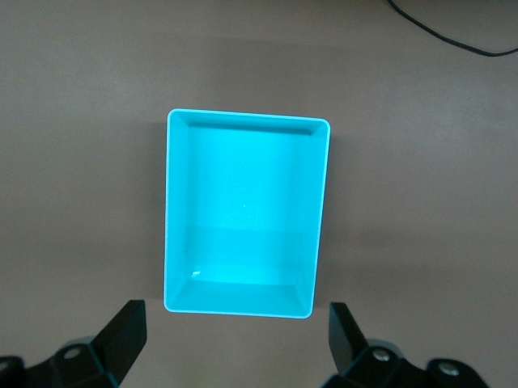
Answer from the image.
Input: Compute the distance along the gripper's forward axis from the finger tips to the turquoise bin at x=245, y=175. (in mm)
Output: The turquoise bin: 398 mm.
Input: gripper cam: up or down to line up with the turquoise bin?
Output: Up, in the image.
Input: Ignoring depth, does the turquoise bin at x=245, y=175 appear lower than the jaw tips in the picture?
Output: No.
